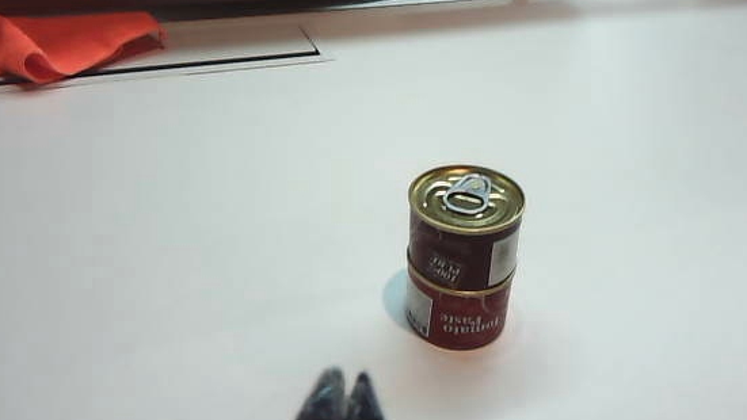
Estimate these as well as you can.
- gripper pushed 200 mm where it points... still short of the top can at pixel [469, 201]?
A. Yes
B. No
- B.
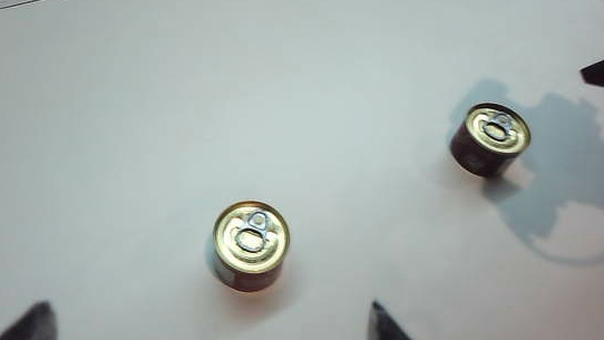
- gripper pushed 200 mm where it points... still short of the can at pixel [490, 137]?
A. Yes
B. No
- A.
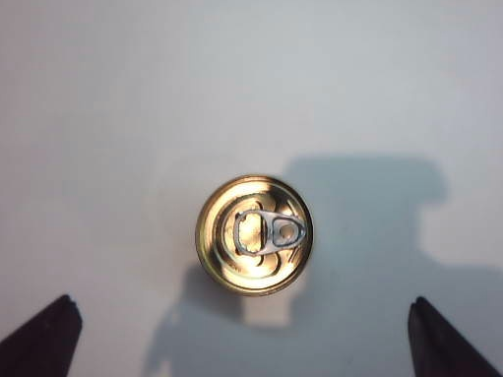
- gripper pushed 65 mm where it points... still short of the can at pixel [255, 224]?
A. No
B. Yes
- B.
